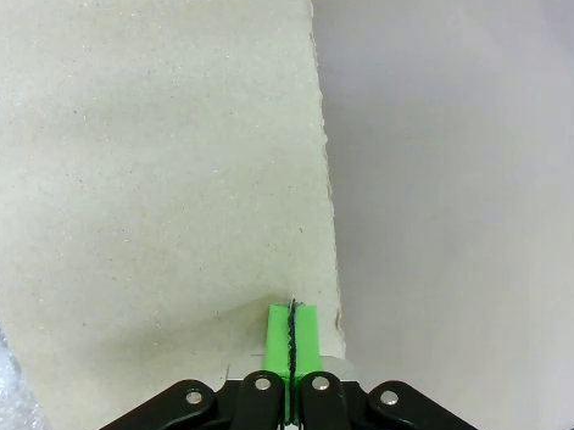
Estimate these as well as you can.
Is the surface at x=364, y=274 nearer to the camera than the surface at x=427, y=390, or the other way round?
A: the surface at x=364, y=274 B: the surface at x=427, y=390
A: the surface at x=364, y=274
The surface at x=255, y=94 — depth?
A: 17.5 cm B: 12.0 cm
B: 12.0 cm
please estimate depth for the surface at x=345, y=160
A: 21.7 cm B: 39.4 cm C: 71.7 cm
A: 21.7 cm
